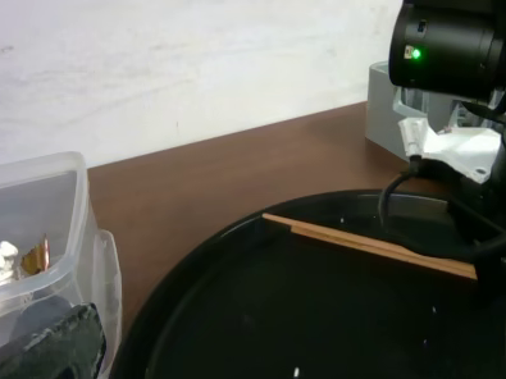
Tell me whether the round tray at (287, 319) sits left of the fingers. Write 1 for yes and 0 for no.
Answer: 1
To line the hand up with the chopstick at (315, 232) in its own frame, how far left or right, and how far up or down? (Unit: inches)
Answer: right 0.3 inches / down 5.8 inches
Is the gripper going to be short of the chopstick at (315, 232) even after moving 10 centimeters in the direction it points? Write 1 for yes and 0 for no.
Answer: 1
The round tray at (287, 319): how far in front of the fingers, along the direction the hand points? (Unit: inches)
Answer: 6.5 inches
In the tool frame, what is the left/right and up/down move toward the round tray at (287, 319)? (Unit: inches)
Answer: left 0.6 inches / down 6.4 inches
